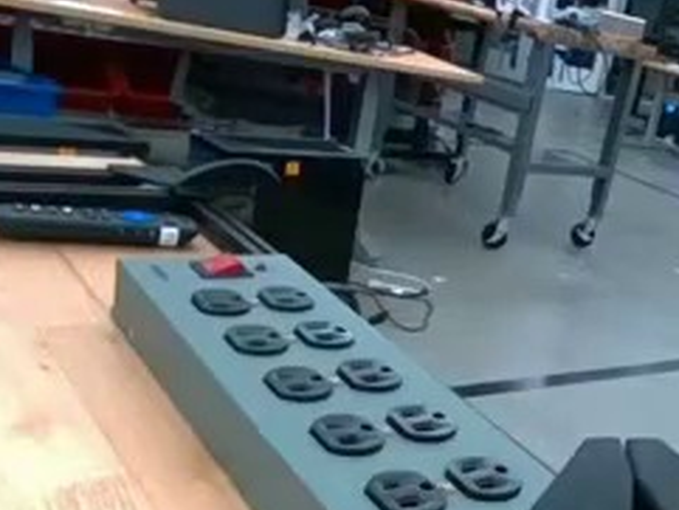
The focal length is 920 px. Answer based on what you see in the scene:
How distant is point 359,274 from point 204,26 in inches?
35.69

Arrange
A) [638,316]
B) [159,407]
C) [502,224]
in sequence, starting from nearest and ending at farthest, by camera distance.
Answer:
[159,407]
[638,316]
[502,224]

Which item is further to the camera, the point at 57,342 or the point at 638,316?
the point at 638,316

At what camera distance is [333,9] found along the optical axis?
3876 mm

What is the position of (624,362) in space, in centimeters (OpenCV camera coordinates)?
(89.1, 33.4, 274.8)

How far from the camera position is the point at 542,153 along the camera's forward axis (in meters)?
3.982

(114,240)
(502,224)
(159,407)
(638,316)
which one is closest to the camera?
(159,407)

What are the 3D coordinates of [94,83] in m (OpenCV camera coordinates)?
(-0.856, -0.616, 3.606)

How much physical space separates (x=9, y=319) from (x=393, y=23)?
11.086 ft

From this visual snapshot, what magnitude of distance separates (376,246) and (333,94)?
59.1cm

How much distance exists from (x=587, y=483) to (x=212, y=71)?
11.224 ft

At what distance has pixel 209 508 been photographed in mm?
411

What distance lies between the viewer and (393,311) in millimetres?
2910

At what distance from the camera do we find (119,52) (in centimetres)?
361.2

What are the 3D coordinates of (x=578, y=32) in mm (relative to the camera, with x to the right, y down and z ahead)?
(941, -877, 3523)

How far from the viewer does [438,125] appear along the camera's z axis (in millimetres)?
4201

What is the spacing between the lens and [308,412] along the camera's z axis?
0.420 metres

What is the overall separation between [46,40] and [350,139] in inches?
43.07

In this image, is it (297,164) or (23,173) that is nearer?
(23,173)

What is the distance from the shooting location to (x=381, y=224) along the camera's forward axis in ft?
12.362

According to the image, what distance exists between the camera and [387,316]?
2847 mm

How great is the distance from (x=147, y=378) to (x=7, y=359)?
0.071 m

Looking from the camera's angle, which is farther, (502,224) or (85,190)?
(502,224)
